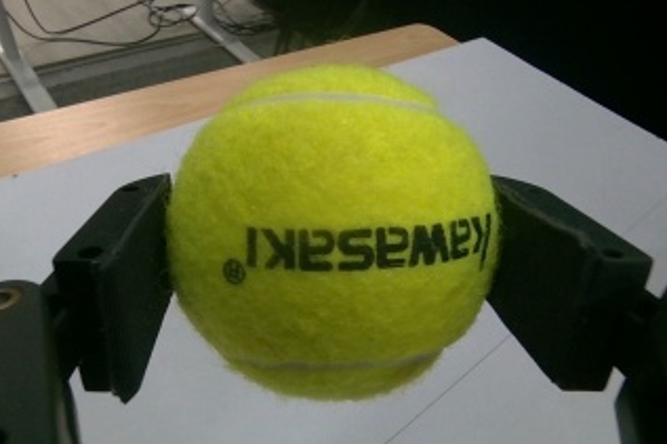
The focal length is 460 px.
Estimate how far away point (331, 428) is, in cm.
24.7
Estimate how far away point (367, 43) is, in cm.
61.1
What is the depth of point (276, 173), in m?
0.064
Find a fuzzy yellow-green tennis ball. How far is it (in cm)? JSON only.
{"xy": [331, 217], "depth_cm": 6.2}
